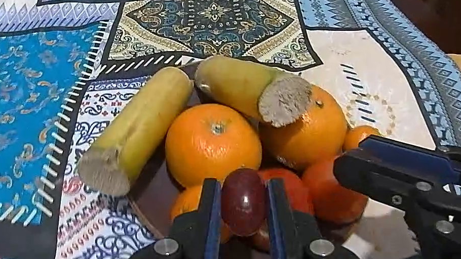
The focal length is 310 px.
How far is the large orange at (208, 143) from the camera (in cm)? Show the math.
Real size ≈ 5.8 cm
Edges: (166, 150), (257, 135)
Apparent size = √((257 - 166)² + (150 - 135)²) = 92 px
Depth = focal length · real size / apparent size = 310 · 5.8 / 92 = 19.5 cm
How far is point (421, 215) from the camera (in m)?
0.10
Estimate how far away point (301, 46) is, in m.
0.37
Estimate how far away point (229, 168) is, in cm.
18.2
